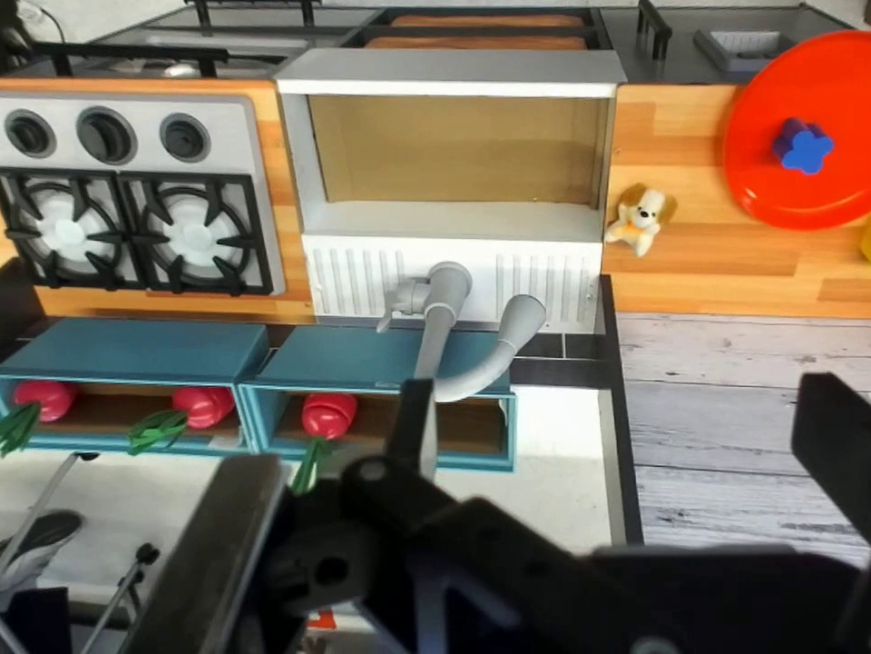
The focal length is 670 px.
As the crow flies, the grey faucet at (498,356) to the sink at (451,222) is 206 mm.
As the crow flies, the small plush dog at (639,222) to the block at (802,146) is 161 mm.
